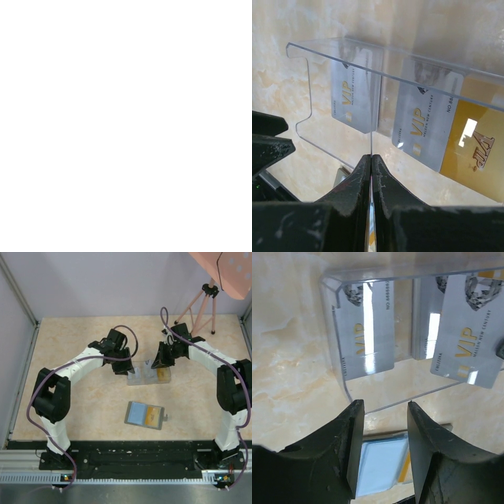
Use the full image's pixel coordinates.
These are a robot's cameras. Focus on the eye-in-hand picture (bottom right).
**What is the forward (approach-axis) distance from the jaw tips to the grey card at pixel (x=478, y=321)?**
about 54 mm

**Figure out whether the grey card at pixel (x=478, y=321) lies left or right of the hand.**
right

